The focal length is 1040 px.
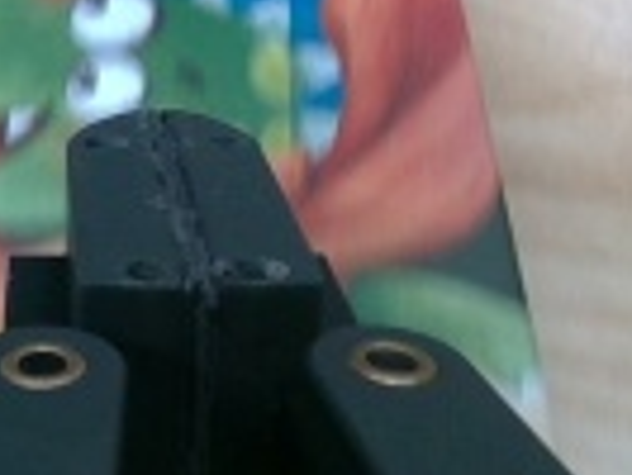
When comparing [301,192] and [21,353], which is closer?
[21,353]

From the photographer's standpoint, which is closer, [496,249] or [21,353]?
[21,353]

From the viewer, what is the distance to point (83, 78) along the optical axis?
0.483 ft

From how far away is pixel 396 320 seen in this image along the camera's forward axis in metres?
0.14

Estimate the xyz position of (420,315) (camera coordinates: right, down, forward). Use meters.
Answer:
(0.012, 0.010, 0.137)

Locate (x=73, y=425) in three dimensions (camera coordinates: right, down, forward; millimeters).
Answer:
(-15, 12, 63)

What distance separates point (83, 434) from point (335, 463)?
0.02m

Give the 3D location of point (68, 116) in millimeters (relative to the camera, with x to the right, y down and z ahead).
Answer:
(-35, -17, 143)

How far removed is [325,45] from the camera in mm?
158

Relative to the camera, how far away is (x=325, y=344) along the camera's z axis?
0.08 metres

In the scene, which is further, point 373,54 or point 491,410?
point 373,54

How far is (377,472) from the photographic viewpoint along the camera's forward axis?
0.06 m

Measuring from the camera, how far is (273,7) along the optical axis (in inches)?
6.29

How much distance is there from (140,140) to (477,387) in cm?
4.1

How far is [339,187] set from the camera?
0.479 ft

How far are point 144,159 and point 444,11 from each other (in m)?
0.08

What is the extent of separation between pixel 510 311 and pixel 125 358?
0.247 feet

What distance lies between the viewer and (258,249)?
7.9cm

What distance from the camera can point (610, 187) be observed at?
0.581ft

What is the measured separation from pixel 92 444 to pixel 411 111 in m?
0.10

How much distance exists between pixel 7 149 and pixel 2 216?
0.01 m
